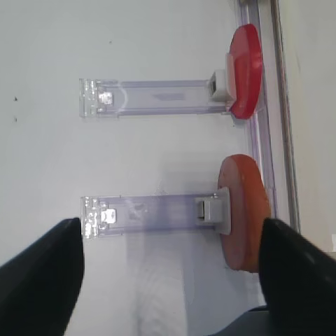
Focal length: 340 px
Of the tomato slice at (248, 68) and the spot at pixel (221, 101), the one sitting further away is the spot at pixel (221, 101).
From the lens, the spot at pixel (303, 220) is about 34.3 centimetres away.
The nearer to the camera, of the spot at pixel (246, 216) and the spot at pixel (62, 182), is the spot at pixel (246, 216).
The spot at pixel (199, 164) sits 33.9 centimetres from the camera.
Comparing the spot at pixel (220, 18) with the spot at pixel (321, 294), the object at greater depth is the spot at pixel (220, 18).
